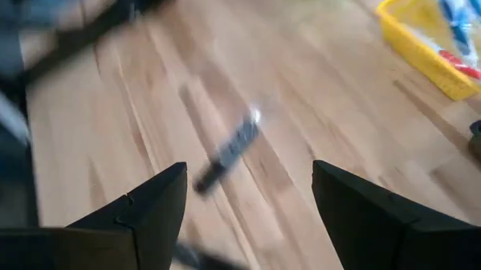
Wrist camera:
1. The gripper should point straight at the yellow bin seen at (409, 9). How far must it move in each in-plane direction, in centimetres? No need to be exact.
22 to the right, 8 up
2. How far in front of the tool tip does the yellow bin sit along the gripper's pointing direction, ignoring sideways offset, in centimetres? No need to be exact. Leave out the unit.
27
